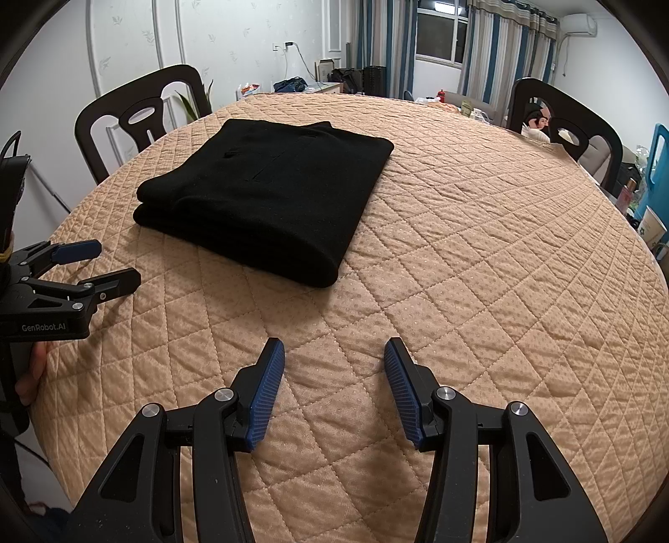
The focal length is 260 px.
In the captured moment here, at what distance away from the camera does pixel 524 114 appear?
38.3cm

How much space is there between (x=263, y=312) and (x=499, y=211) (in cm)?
21.5

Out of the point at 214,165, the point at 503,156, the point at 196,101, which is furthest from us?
the point at 196,101

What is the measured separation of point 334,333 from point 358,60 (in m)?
4.451

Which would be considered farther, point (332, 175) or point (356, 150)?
point (356, 150)

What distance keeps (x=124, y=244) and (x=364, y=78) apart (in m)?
4.005

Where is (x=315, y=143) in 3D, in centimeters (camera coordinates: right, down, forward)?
(-1.6, -12.5, 21.3)

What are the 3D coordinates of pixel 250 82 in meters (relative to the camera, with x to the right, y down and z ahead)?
(-0.682, -1.644, 1.588)

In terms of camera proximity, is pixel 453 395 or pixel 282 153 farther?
pixel 282 153

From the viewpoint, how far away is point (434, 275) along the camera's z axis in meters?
0.148

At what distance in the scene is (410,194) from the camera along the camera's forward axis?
20.5 cm

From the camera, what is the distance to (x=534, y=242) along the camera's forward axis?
6.67 inches

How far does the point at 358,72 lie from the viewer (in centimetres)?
270.7

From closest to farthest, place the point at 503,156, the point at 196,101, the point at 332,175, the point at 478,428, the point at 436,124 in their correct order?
the point at 478,428
the point at 332,175
the point at 503,156
the point at 436,124
the point at 196,101

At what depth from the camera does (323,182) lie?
16.9 centimetres

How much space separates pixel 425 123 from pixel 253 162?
32.5cm

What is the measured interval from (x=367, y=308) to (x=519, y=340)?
9.5 centimetres

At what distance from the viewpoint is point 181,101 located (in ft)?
3.745

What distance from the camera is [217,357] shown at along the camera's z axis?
0.117 metres

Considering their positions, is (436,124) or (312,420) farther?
(436,124)

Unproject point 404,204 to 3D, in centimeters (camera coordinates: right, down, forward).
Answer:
(5.7, -6.0, 19.5)

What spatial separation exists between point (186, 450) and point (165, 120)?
1.781m

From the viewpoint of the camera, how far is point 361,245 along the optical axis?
0.165 m
